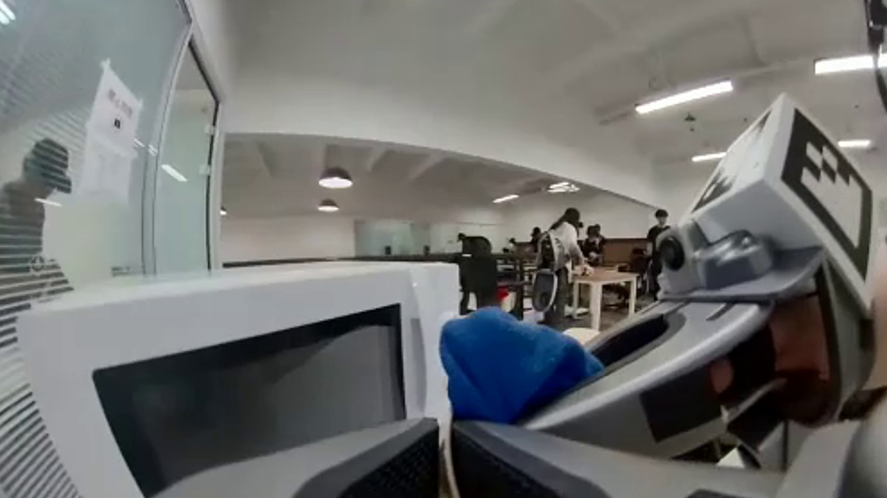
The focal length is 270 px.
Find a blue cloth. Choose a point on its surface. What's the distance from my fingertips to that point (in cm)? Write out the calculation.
Where the fingertips would meet: at (453, 406), depth ≈ 11.0 cm
Blue cloth: at (504, 364), depth ≈ 9.8 cm
Ahead = object depth - fingertip depth = 9.8 - 11.0 = -1.2 cm
Right of the fingertips ≈ 1.8 cm
Down from the fingertips ≈ -2.2 cm
Total distance = √(ahead² + right² + down²) = √((-1.2)² + 1.8² + (-2.2)²) = 3.1 cm
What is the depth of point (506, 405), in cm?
9.5
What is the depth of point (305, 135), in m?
2.059
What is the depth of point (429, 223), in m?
4.444
